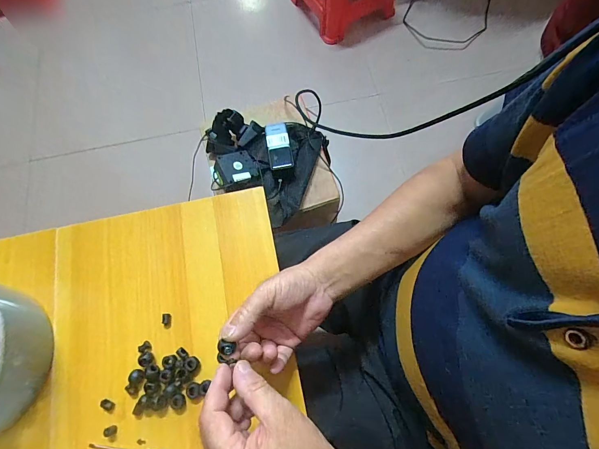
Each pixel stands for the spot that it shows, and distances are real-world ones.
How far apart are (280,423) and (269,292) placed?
0.117 metres

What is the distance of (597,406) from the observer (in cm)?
16.9

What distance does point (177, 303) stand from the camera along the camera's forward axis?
43.5cm

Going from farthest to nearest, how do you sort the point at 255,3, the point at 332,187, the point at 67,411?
the point at 255,3, the point at 332,187, the point at 67,411

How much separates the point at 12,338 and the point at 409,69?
1.370 meters

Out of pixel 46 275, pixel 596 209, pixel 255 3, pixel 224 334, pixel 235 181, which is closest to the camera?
pixel 596 209

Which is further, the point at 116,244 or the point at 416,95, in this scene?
the point at 416,95

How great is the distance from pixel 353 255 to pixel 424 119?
1.170 m

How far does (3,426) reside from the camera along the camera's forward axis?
0.374 metres

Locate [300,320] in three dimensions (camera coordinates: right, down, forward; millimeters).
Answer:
(1, 107, 362)

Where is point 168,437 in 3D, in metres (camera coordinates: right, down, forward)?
(-0.155, 0.251, 0.381)

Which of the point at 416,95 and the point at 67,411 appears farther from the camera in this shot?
the point at 416,95

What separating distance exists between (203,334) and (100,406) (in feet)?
0.464

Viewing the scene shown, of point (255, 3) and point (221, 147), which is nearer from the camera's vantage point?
point (221, 147)

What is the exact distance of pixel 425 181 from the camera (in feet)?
1.311

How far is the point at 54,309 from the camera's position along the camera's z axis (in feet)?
1.441

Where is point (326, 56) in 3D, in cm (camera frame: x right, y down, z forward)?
(10.6, -66.1, 126.9)

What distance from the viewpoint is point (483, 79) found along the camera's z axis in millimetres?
1345

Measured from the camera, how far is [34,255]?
458 mm

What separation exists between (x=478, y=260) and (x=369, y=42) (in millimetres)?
1223

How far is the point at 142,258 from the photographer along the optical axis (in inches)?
18.10

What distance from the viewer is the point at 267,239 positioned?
454mm

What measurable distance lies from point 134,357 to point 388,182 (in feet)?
2.901
